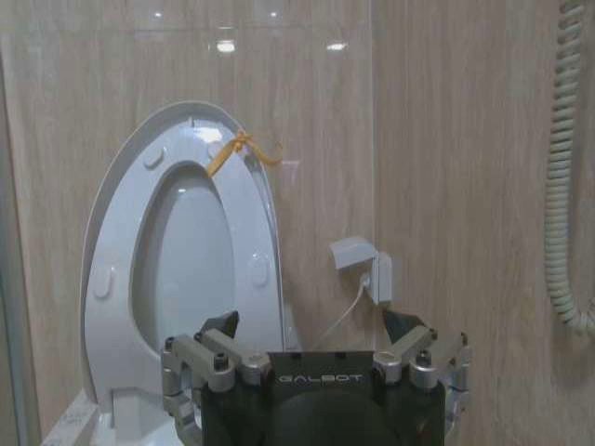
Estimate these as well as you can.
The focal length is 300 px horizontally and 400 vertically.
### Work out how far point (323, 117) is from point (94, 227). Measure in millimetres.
633 mm

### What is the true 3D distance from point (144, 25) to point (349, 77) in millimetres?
610 mm

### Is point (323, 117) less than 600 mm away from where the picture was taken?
no

